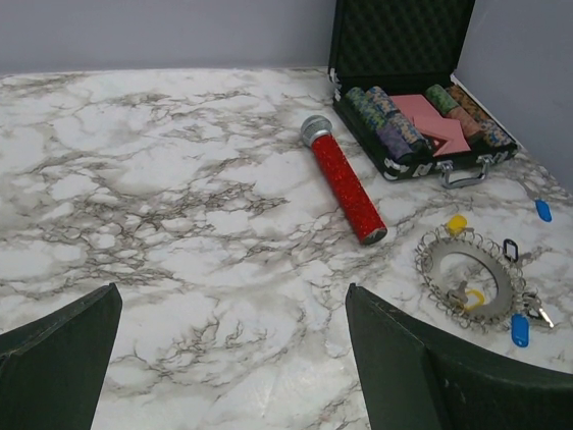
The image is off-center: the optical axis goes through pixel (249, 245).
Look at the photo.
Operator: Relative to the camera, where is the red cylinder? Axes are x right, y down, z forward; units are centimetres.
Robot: (15.3, -4.5, 54.7)
